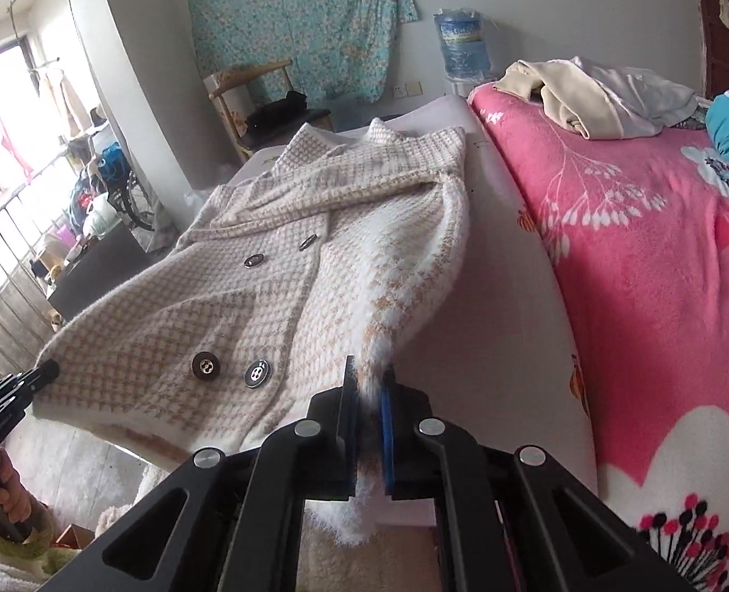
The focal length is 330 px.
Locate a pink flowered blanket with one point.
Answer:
(660, 280)

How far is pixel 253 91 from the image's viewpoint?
1.625 meters

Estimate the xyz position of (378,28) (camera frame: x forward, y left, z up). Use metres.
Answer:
(1.371, -0.073, 1.490)

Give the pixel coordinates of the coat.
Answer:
(243,275)

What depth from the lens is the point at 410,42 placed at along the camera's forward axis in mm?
1429

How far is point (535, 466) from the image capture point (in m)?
0.063

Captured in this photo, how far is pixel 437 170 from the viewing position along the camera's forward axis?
372 millimetres

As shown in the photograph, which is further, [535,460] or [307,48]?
[307,48]

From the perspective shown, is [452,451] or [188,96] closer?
[452,451]

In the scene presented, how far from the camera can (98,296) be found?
3.797 feet

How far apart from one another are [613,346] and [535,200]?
225mm

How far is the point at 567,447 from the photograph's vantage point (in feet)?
0.574

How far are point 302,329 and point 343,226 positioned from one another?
0.458 feet

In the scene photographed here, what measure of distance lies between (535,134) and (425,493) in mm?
525

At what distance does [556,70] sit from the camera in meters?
0.463

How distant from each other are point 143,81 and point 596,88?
186.4 cm

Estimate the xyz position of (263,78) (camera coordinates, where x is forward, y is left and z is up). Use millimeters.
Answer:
(1576, 615, 1305)

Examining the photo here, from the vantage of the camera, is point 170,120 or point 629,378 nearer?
point 629,378

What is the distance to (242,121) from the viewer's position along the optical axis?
4.679ft
